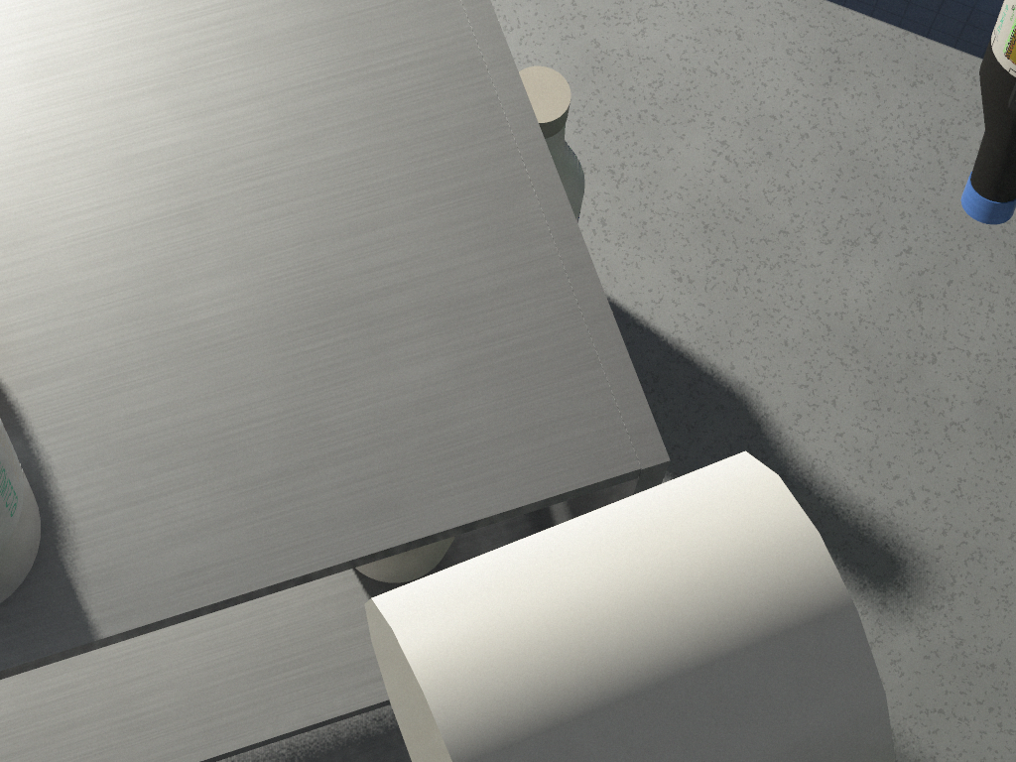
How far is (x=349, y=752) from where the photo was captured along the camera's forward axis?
116.9 cm

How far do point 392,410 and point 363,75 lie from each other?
0.416 feet

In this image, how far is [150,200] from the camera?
2.574ft

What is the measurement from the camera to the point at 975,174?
48.95 inches

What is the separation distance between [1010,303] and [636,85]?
0.249 metres

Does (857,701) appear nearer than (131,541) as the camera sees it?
Yes

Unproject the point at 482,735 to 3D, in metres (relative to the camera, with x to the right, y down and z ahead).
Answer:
(-0.006, 0.079, 0.505)

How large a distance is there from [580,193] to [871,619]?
0.284 m

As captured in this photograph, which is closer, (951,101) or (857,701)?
(857,701)

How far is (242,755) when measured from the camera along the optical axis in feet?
3.824

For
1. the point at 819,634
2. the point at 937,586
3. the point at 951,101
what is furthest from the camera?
the point at 951,101

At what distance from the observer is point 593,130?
1317 mm

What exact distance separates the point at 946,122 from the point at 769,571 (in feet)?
2.806

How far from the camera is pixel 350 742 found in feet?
3.842

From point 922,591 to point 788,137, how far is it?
10.99 inches

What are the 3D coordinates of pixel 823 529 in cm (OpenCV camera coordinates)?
(17.2, 8.1, 123.8)

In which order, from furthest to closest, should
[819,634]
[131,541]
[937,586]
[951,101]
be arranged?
[951,101], [937,586], [131,541], [819,634]

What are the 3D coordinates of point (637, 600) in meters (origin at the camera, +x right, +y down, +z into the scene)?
(0.030, 0.050, 0.519)

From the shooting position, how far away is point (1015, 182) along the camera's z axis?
123.2 centimetres

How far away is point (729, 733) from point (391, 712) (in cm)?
67.8

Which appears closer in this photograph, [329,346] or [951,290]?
[329,346]

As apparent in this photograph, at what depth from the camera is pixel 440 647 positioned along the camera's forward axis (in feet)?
1.695

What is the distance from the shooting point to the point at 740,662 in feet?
1.689
